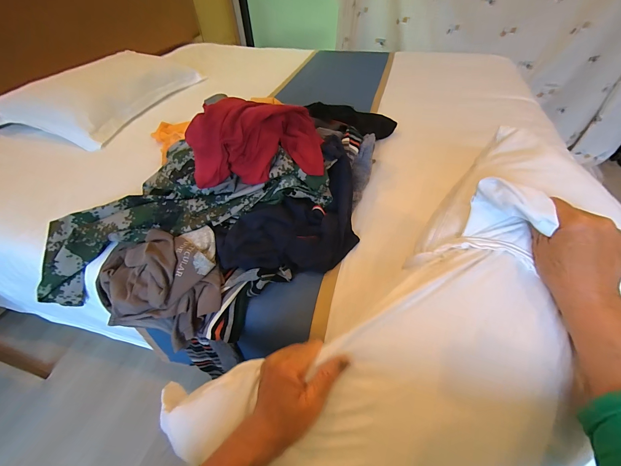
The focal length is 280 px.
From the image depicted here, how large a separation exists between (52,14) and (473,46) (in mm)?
2039

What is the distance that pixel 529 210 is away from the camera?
0.301m

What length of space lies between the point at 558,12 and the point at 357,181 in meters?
1.579

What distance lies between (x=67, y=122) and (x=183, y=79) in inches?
18.99

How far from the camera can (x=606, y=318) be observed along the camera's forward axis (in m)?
0.265

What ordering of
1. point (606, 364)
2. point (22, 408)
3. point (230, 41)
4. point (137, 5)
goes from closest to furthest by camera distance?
point (606, 364) → point (22, 408) → point (137, 5) → point (230, 41)

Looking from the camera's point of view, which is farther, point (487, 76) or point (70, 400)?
point (487, 76)

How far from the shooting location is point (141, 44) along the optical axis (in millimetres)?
1527

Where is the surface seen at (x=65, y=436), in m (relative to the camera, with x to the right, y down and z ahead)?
(-0.800, 0.665, 0.900)

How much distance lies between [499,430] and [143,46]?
2.101m

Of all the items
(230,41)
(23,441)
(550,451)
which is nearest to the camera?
(550,451)

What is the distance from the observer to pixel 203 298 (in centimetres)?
53.5

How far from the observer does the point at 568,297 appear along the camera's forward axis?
0.945 feet

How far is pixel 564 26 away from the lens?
1379 millimetres

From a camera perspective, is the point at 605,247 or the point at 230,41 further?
the point at 230,41

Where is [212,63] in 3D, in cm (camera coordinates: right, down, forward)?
(-60.6, -104.1, 169.7)

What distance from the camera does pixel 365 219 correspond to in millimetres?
668

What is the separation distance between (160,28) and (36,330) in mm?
1715

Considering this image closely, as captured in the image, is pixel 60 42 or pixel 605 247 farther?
pixel 60 42

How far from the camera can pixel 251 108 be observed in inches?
22.21

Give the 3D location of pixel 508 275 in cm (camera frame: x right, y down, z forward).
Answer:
(23.1, 5.0, 32.1)

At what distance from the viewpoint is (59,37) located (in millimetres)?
1089

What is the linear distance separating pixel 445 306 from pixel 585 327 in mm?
127
